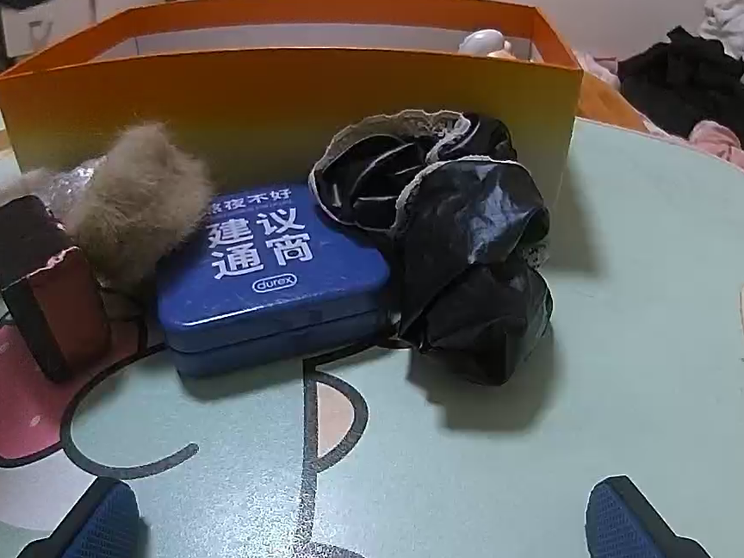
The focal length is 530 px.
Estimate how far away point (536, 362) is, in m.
0.151
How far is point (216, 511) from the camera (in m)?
0.117
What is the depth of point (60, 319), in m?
0.129
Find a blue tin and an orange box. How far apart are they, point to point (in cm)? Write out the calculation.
Blue tin: at (269, 279), depth ≈ 14.4 cm
Orange box: at (251, 81), depth ≈ 16.2 cm
Gap in the image plane ≈ 7.0 cm
Depth gap = 16.2 - 14.4 = 1.8 cm
Distance = √(gap in the image plane² + depth gap²) = √(7.0² + 1.8²) = 7.2 cm
